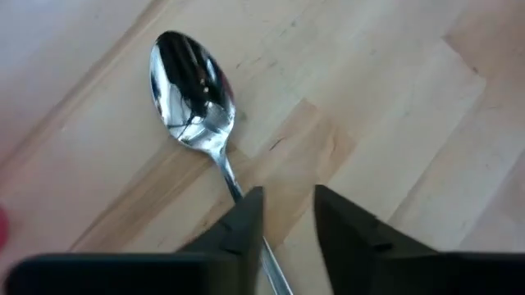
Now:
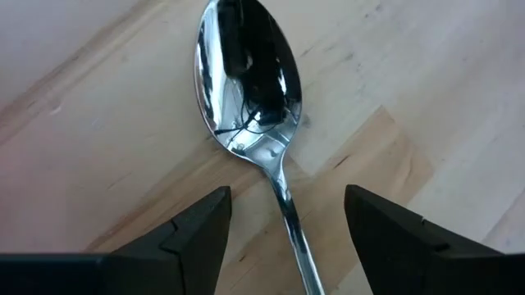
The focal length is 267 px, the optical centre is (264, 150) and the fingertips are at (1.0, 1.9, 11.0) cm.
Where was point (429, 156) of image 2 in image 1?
[349, 133]
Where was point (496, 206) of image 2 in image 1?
[412, 170]
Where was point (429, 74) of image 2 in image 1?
[342, 68]
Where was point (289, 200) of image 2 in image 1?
[234, 178]
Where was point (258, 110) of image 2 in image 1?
[198, 109]
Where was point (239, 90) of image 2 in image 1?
[181, 95]
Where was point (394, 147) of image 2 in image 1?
[319, 129]
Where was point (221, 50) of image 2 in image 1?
[165, 71]
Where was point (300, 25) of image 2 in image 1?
[232, 46]
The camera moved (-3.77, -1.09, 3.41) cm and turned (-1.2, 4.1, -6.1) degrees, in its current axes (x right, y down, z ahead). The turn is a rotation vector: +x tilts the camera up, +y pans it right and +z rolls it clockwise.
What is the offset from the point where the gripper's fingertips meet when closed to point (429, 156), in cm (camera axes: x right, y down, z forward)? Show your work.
Same point in image 1: (349, 133)
Lens distortion: small
Without the rotation = (349, 133) rotated by (1.2, -4.1, 6.1) degrees = (330, 136)
Parallax in x = 330 − 429 = -99 px
Pixels from centre = 330 − 264 = 66 px
Depth = (focal length × move right − pixels from centre × move ahead) / parallax = (267 × (-3.77) − 66 × 3.41) / (-99) = (-1006.59 − 225.06) / (-99) = -1231.65 / (-99) = 12.4 cm
Right of the camera = (x − centre x) × depth / focal length = (429 − 264) × 12.4 / 267 = 7.7 cm
Down from the camera = (y − centre y) × depth / focal length = (156 − 150) × 12.4 / 267 = 0.3 cm
Offset = (right, down, depth) − fingertips = (7.7, 0.3, 12.4) − (1.0, 1.9, 11.0) = (6.7, -1.6, 1.4) cm
Would closing now pinch that exact spot? no
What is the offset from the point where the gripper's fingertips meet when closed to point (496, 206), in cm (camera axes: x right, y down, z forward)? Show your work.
Same point in image 1: (412, 170)
Lens distortion: small
Without the rotation = (412, 170) rotated by (1.2, -4.1, 6.1) degrees = (385, 178)
Parallax in x = 385 − 496 = -111 px
Pixels from centre = 385 − 264 = 121 px
Depth = (focal length × move right − pixels from centre × move ahead) / parallax = (267 × (-3.77) − 121 × 3.41) / (-111) = (-1006.59 − 412.61) / (-111) = -1419.2 / (-111) = 12.8 cm
Right of the camera ≈ 11.3 cm
Down from the camera ≈ 2.8 cm
Offset = (right, down, depth) − fingertips = (11.3, 2.8, 12.8) − (1.0, 1.9, 11.0) = (10.3, 0.9, 1.8) cm
Would closing now pinch that exact spot? no
